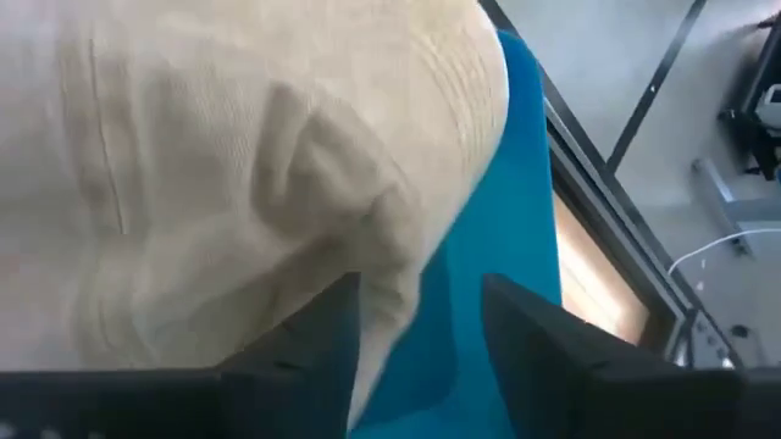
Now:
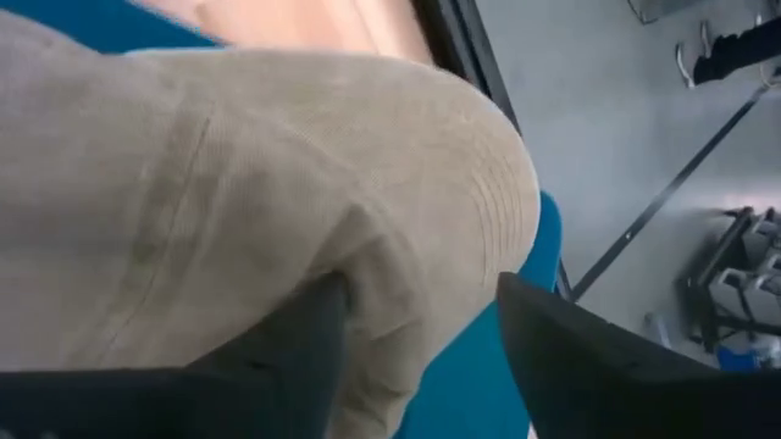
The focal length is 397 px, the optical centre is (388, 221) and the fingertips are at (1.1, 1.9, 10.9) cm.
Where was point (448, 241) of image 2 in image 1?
[403, 104]
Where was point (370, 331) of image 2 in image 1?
[353, 212]
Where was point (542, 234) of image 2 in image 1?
[518, 85]
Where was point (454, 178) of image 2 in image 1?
[391, 38]
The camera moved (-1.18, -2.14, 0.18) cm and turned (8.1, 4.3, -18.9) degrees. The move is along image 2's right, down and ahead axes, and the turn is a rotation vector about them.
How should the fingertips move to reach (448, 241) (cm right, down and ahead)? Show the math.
Same point in image 1: (403, 104)
Lens distortion: small
Corrected for the turn = (403, 104) rotated by (-8.1, -4.3, 18.9) degrees = (401, 168)
Parallax in y = 168 - 241 = -73 px
Pixels from centre = 168 - 221 = -53 px
Depth = (focal length × move down - pixels from centre × move ahead) / parallax = (397 × (-2.14) - (-53) × 0.18) / (-73) = (-849.58 - (-9.54)) / (-73) = -840.04 / (-73) = 11.5 cm
Right of the camera = (x - centre x) × depth / focal length = (448 - 388) × 11.5 / 397 = 1.7 cm
Down from the camera = (y - centre y) × depth / focal length = (241 - 221) × 11.5 / 397 = 0.6 cm
Offset = (right, down, depth) - fingertips = (1.7, 0.6, 11.5) - (1.1, 1.9, 10.9) = (0.6, -1.3, 0.6) cm
Is that point where the fingertips would close? maybe
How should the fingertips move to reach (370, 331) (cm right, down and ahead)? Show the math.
Same point in image 1: (353, 212)
Lens distortion: small
Corrected for the turn = (353, 212) rotated by (-8.1, -4.3, 18.9) degrees = (319, 252)
Parallax in y = 252 - 331 = -79 px
Pixels from centre = 252 - 221 = 31 px
Depth = (focal length × move down - pixels from centre × move ahead) / parallax = (397 × (-2.14) - 31 × 0.18) / (-79) = (-849.58 - 5.58) / (-79) = -855.16 / (-79) = 10.8 cm
Right of the camera = (x - centre x) × depth / focal length = (370 - 388) × 10.8 / 397 = -0.5 cm
Down from the camera = (y - centre y) × depth / focal length = (331 - 221) × 10.8 / 397 = 3.0 cm
Offset = (right, down, depth) - fingertips = (-0.5, 3.0, 10.8) - (1.1, 1.9, 10.9) = (-1.6, 1.1, -0.1) cm
Is that point where the fingertips would close? maybe
